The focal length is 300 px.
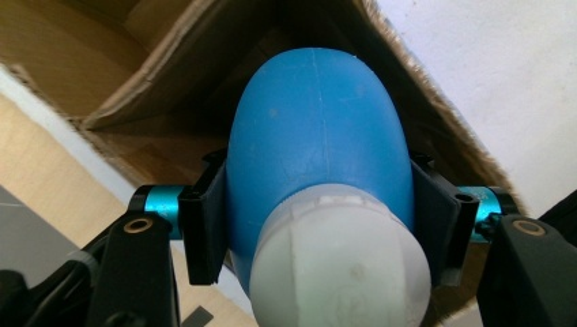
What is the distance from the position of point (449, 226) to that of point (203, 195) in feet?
0.214

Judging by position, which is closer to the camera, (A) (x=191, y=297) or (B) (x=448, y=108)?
(B) (x=448, y=108)

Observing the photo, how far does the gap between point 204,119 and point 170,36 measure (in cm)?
13.8

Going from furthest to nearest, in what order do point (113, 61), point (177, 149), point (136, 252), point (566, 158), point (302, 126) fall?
point (566, 158) > point (113, 61) > point (177, 149) > point (302, 126) > point (136, 252)

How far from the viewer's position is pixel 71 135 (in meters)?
0.265

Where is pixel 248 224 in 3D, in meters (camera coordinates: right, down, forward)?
(-0.011, 0.018, 0.084)

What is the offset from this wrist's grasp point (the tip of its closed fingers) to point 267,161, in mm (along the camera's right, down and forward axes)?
(-16, -7, -30)

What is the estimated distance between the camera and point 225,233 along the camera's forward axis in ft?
0.303

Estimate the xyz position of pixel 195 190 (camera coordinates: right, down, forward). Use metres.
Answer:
(-0.025, 0.007, 0.080)

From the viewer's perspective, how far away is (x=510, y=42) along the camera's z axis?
24.9cm

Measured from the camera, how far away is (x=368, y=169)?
0.082m

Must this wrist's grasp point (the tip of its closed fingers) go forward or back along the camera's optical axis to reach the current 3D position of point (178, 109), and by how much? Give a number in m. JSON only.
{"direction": "forward", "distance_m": 0.071}

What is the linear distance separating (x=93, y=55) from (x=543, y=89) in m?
0.342

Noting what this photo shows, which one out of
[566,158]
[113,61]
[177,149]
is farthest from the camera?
[566,158]

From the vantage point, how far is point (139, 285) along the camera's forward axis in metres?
0.054

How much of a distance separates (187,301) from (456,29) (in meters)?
0.363

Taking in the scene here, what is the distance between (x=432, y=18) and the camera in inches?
9.63

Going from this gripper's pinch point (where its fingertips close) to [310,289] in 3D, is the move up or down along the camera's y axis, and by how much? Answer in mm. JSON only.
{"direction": "down", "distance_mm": 17}

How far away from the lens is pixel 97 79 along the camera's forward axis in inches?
5.21

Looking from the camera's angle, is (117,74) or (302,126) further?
(117,74)

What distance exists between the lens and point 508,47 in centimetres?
25.0

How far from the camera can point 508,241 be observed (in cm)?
6.5

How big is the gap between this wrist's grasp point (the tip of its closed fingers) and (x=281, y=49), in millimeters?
165

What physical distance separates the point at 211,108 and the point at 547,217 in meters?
0.332

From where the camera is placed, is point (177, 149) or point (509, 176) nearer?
point (177, 149)

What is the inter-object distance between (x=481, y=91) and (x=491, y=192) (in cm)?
21.9

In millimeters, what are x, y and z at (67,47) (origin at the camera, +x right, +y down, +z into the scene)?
(-100, -52, 132)
